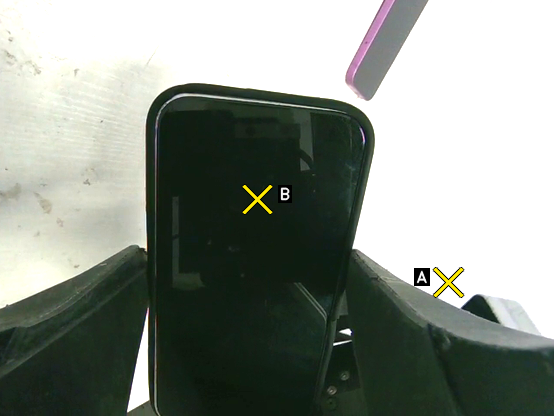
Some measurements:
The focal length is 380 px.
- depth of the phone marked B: 5.0 in
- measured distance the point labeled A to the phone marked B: 25.1 in
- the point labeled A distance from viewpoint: 26.3 in
